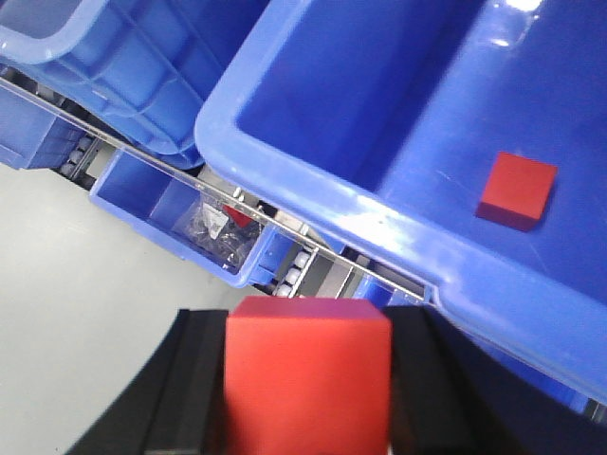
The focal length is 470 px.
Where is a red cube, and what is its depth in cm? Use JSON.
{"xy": [517, 190], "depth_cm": 30.5}
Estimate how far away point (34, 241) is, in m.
1.389
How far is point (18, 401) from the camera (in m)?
1.267
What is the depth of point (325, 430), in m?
0.089
